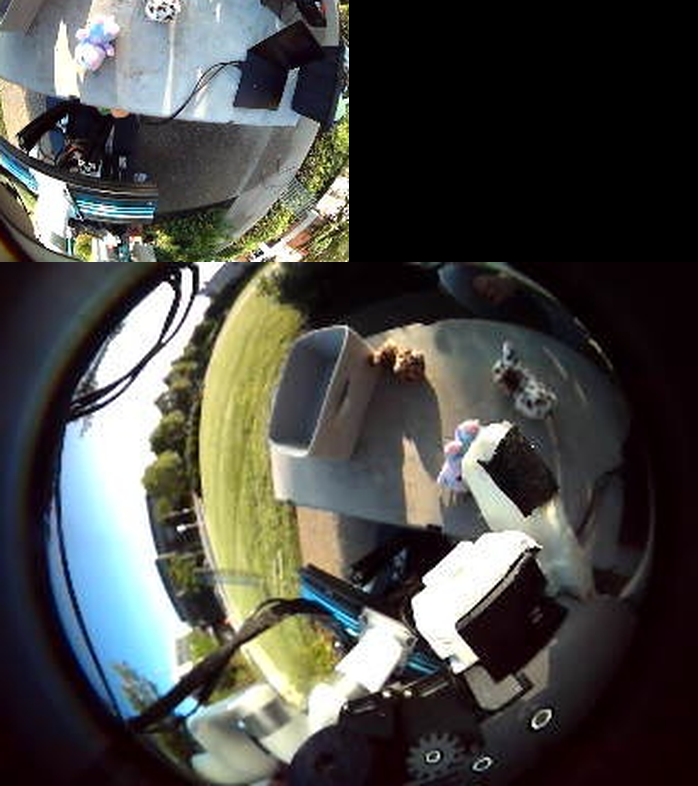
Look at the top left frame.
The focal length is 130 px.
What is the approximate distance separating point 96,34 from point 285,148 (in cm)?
275.9

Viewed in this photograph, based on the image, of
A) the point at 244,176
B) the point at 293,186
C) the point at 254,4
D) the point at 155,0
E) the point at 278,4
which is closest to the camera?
the point at 155,0

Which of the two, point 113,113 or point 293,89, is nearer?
point 113,113

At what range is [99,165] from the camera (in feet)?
1.155

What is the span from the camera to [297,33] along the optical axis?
0.199 m

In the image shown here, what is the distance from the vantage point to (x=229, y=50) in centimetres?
36.8

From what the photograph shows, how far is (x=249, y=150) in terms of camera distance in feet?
4.859

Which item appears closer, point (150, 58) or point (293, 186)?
point (150, 58)

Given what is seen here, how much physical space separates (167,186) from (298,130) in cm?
246.4

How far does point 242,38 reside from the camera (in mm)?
354

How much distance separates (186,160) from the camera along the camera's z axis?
1.263 metres

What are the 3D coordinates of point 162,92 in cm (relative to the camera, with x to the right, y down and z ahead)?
(-4.1, -11.9, 40.3)

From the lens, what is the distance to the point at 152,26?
28.8cm

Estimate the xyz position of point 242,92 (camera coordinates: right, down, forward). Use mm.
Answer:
(275, -143, 457)

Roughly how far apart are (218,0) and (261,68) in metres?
0.338

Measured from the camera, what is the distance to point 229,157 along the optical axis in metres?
1.410

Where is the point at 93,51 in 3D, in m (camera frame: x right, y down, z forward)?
(-0.207, -0.169, 0.245)

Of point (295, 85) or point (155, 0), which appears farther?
point (295, 85)

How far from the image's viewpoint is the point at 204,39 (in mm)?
336

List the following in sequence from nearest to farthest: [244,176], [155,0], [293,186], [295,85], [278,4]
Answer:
[155,0] → [295,85] → [278,4] → [244,176] → [293,186]

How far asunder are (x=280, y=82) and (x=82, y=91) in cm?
85.4

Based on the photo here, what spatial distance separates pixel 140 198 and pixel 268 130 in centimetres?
170.0

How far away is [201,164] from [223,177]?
18.78 inches
